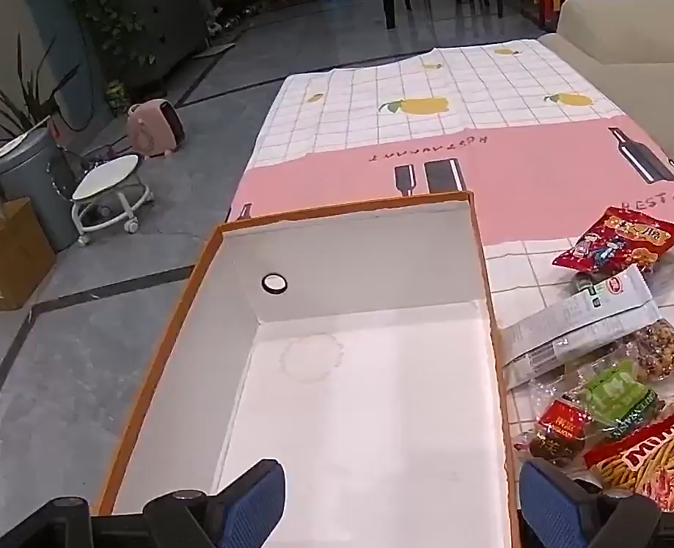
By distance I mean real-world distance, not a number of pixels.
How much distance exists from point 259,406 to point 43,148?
1567mm

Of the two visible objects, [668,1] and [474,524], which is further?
[668,1]

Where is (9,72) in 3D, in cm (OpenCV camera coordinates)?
(-146.9, -92.6, 200.7)

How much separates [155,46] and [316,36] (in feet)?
3.48

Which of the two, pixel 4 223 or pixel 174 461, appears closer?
pixel 174 461

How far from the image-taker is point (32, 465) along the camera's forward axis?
0.98 m

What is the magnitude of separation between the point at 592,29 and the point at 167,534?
1259 millimetres

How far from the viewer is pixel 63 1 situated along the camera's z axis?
2442mm

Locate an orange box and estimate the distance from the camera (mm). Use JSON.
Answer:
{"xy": [164, 362], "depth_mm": 344}

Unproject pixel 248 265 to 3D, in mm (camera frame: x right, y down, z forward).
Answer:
(-77, -8, 477)

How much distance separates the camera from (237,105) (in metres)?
2.48

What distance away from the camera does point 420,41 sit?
9.358ft

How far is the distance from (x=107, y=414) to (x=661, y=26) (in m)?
1.46

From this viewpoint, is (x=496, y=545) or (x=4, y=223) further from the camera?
(x=4, y=223)

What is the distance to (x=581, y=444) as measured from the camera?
303 mm

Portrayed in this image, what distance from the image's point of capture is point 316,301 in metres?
0.49

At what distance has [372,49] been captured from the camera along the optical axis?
9.480 ft

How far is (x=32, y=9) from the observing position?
2.19 meters
